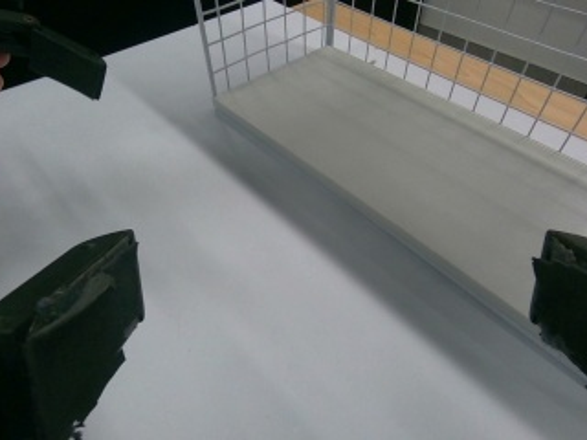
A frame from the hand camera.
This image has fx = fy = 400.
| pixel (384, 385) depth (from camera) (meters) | 0.214 |
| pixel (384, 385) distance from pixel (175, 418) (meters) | 0.111 |
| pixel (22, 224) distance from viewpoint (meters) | 0.295 |
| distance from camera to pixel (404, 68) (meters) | 0.427 |
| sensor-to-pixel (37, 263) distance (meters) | 0.272 |
